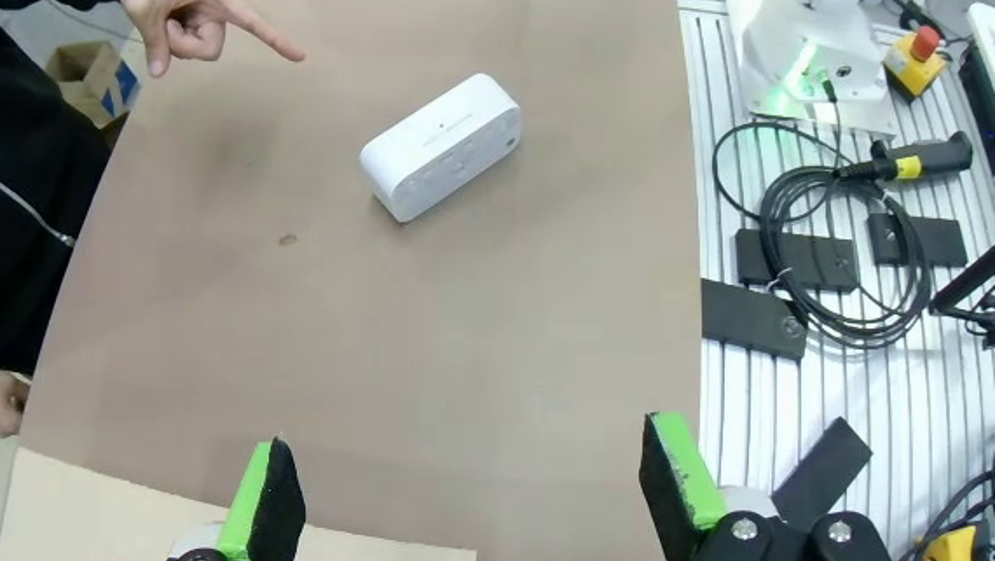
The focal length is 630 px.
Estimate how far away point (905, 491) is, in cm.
50.9
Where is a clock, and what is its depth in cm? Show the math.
Location: (440, 145)
Endpoints: (373, 193), (513, 100)
Apparent span = sqrt((513 - 373)^2 + (193 - 100)^2) = 168 px
Actual span: about 13.7 cm
Depth = focal length * actual span / apparent span = 630 * 13.7 / 168 = 51.4 cm
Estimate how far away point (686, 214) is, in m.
0.520
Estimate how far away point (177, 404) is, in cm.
50.1
